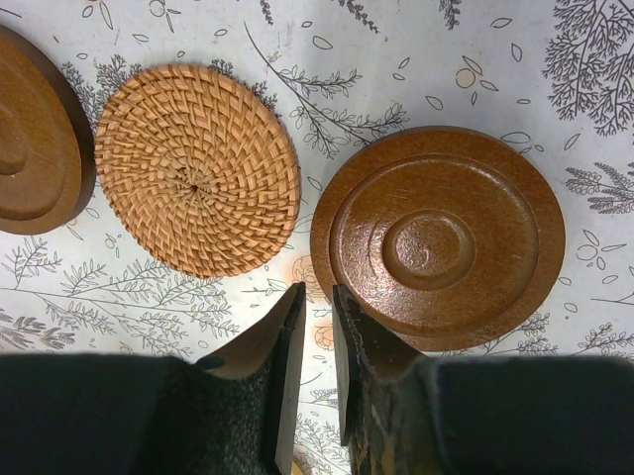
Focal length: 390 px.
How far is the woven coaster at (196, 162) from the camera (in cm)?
18.0
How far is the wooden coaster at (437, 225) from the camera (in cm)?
17.1
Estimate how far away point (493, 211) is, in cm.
16.1
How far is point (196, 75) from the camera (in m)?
0.166
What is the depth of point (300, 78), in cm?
16.3
